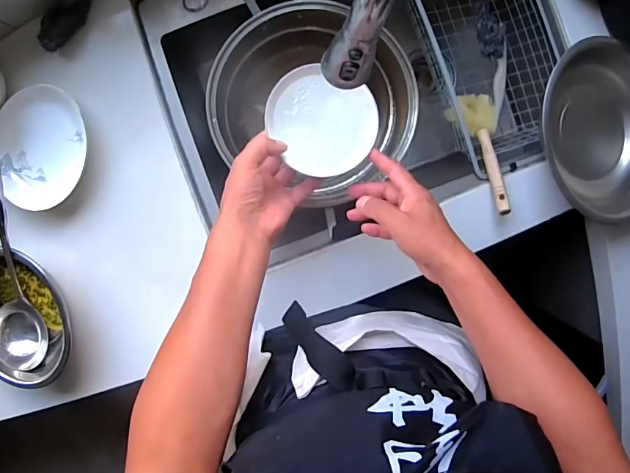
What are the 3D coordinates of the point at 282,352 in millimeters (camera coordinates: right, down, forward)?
(-38, 130, 497)

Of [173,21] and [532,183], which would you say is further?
[532,183]

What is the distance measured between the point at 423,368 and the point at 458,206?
1.064 ft

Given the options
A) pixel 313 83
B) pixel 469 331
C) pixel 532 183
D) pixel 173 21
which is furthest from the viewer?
pixel 532 183

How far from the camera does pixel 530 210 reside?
0.654 meters

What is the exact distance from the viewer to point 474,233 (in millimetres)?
674

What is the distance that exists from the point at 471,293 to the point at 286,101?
0.961 feet

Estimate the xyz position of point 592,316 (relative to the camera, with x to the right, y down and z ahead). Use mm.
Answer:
(601, 179, 839)

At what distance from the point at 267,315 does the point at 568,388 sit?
381 mm

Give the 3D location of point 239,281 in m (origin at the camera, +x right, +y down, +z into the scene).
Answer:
(-0.074, 0.044, 0.438)

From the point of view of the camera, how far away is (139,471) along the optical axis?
0.989 ft

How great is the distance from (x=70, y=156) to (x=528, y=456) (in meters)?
0.642

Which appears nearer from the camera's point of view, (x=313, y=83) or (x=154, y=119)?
(x=313, y=83)

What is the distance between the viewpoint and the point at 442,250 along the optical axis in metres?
0.430

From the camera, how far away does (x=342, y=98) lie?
50.1 cm

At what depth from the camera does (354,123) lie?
1.651 feet

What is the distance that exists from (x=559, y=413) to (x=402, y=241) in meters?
0.227

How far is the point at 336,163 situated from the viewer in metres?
0.507

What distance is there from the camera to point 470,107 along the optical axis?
0.713 m

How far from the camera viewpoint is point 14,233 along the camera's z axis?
59.6 cm

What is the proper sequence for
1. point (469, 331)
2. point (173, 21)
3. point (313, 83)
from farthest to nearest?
point (173, 21) > point (313, 83) > point (469, 331)

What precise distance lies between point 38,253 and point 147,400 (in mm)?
407
